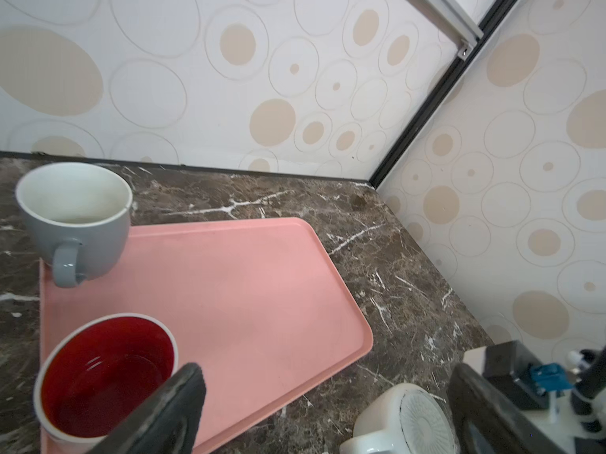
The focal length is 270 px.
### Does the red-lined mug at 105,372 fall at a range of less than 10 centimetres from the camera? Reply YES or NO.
NO

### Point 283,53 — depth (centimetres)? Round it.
48

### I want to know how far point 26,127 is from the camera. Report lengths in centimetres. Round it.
40

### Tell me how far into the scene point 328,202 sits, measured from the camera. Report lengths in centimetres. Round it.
65

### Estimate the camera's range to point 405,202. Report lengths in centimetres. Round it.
82

